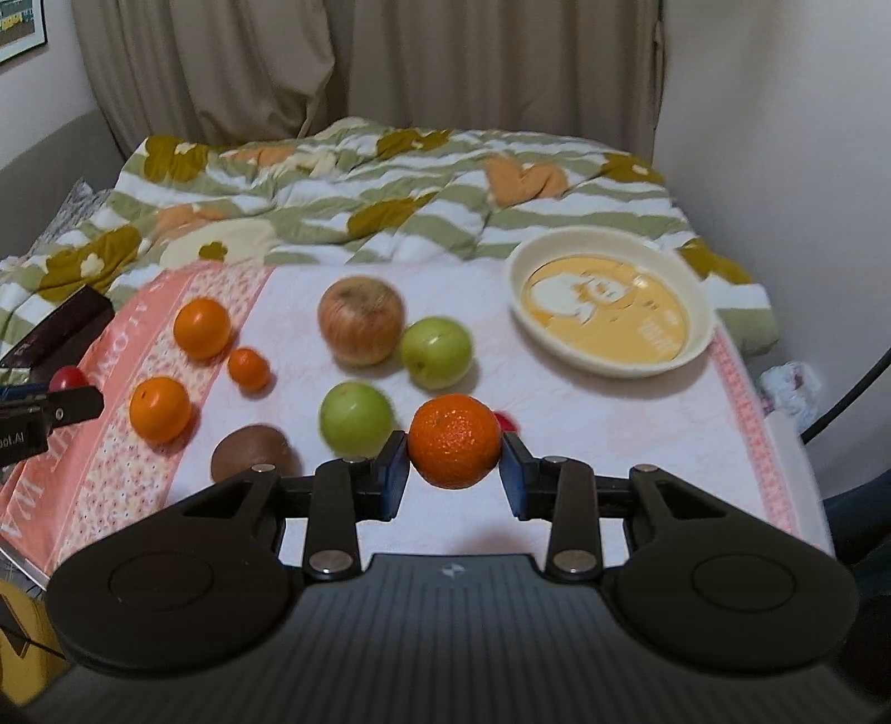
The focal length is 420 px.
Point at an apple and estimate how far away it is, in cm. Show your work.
Position in the image: (437, 345)
Endpoints: (421, 319), (454, 384)
Size in the image = sqrt((454 - 421)^2 + (384 - 319)^2) = 73 px
Actual size ≈ 5.2 cm
Distance = focal length * actual size / size in the image = 420 * 5.2 / 73 = 29.9 cm
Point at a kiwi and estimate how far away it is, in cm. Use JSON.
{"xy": [251, 446], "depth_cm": 24.2}
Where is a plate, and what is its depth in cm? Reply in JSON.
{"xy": [663, 272], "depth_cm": 39.1}
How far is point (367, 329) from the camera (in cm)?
29.7
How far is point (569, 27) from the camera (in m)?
1.052
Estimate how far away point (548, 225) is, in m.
0.845
